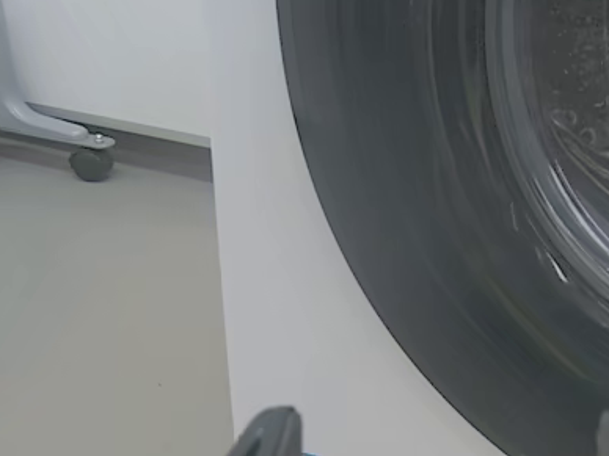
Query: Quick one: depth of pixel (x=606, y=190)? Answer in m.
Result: 0.396 m.
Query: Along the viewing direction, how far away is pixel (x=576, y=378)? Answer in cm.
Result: 38.5 cm.
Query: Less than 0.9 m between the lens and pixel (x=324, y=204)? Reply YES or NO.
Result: YES.
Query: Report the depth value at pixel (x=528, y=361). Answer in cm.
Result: 39.1 cm.
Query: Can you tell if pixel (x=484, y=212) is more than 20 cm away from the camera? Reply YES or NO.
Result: YES.
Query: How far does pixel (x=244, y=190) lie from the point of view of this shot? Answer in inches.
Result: 17.7 in.
